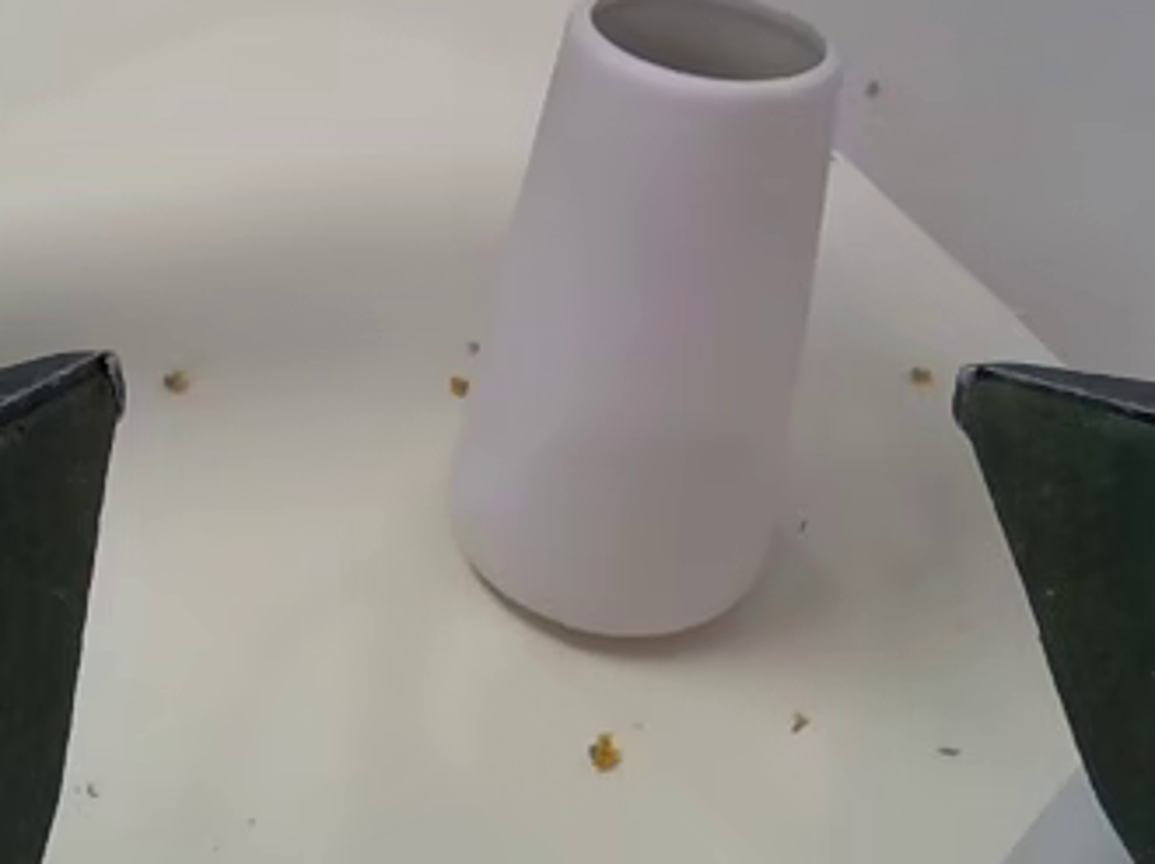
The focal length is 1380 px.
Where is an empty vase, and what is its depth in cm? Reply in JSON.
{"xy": [659, 313], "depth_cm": 28.2}
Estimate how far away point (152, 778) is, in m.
0.29
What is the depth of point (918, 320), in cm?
46.2
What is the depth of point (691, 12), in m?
0.30
